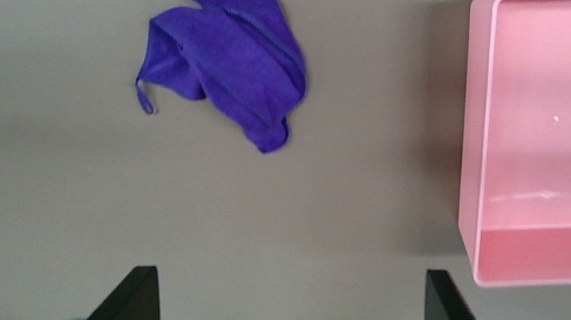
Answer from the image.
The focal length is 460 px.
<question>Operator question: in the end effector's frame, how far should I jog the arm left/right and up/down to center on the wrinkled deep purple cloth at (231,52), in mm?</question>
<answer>left: 90 / up: 87</answer>
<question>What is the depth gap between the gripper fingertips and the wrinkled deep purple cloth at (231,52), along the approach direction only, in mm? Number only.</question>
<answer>346</answer>
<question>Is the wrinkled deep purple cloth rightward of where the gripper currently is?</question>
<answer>No</answer>
